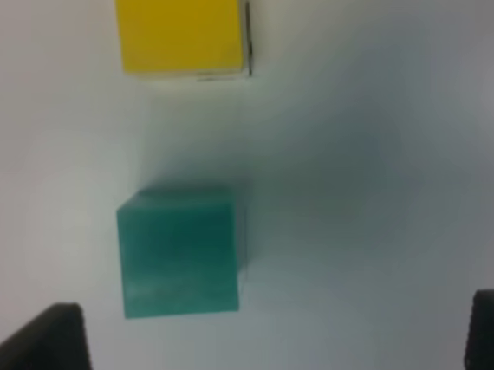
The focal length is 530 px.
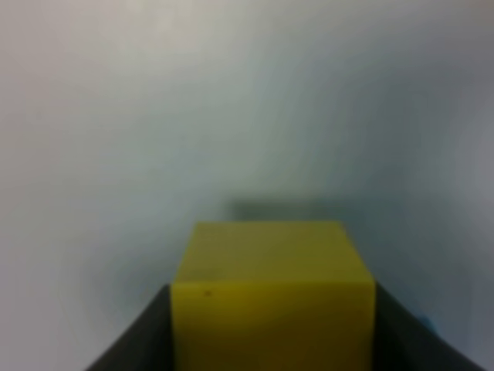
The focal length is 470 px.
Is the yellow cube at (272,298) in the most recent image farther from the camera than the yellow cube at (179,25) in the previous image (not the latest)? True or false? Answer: False
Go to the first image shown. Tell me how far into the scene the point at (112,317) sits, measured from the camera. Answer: 223 millimeters
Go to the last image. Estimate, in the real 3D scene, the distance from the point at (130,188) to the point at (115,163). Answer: 10 millimeters
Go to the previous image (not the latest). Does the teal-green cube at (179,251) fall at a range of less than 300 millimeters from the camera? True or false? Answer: True
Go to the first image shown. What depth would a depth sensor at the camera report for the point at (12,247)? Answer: 219 millimeters
